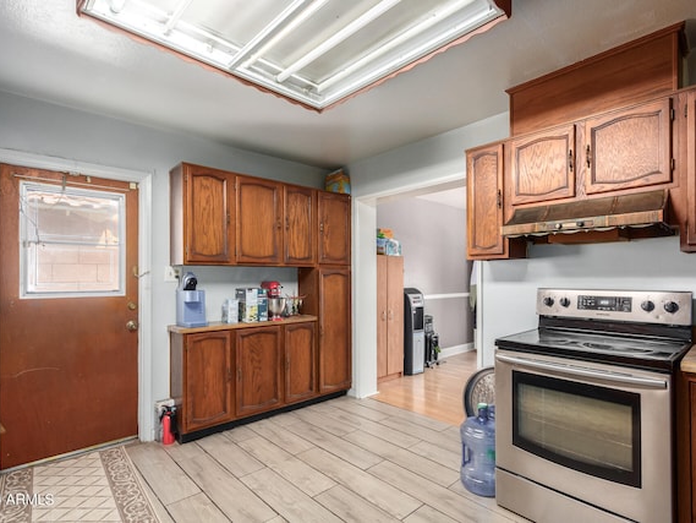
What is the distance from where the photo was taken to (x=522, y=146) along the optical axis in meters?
2.40

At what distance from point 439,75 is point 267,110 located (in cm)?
126

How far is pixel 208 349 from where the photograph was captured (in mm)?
3121

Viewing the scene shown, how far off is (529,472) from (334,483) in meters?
1.16

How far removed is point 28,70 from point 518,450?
140 inches

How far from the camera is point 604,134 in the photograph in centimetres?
208

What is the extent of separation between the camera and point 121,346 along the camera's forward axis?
10.1ft

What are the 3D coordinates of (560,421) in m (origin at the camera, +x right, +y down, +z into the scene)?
(1.09, 0.82, 1.93)

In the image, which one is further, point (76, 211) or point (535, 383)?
point (76, 211)

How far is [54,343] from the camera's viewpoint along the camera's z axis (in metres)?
2.79

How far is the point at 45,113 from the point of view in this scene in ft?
8.97

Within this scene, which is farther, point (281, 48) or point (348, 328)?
point (348, 328)

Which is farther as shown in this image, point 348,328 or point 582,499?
point 348,328

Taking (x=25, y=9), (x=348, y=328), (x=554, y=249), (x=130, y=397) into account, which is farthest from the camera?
(x=348, y=328)

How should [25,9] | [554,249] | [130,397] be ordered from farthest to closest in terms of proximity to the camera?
[130,397] → [554,249] → [25,9]

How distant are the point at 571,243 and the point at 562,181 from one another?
18.0 inches

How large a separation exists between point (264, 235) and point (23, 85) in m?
1.88

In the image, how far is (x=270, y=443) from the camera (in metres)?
3.01

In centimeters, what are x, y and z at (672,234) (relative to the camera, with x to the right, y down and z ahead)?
(181, -15, 208)

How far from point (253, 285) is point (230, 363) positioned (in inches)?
32.8

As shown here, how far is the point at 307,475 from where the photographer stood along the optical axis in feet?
8.27

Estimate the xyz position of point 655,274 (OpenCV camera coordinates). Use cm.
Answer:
(177, 8, 216)

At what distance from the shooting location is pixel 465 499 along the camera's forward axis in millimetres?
2226
